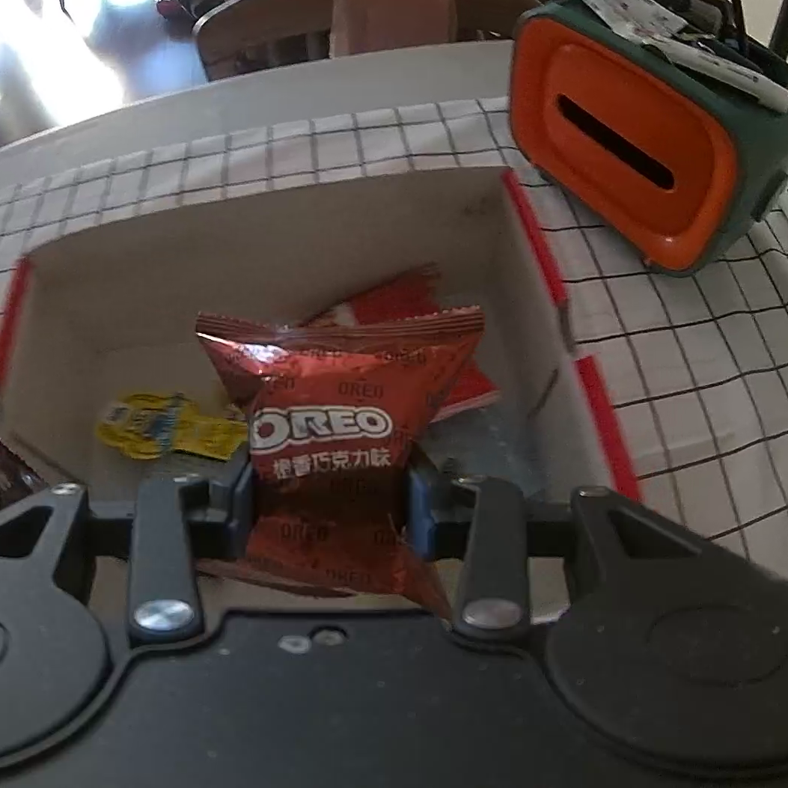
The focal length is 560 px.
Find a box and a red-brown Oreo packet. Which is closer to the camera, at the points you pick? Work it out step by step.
Box: at (103, 303), depth ≈ 32.4 cm
Red-brown Oreo packet: at (336, 404), depth ≈ 12.9 cm
Comparison: 12.9 < 32.4
Answer: red-brown Oreo packet
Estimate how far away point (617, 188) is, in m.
0.33
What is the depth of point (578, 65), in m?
0.30
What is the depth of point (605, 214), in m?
0.35
